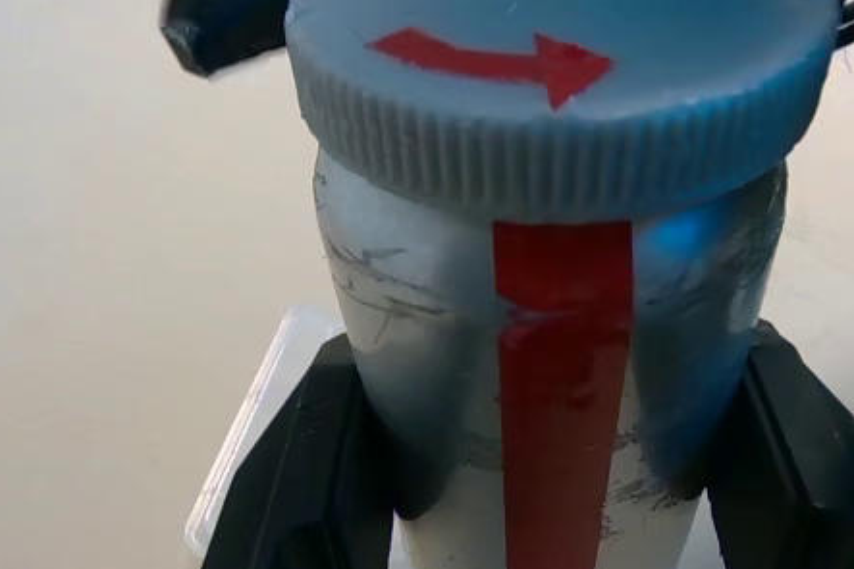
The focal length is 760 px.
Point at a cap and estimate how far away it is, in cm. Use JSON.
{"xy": [583, 54], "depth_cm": 6.5}
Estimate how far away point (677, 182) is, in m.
0.063
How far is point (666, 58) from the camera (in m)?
0.064
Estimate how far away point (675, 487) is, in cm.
9.8
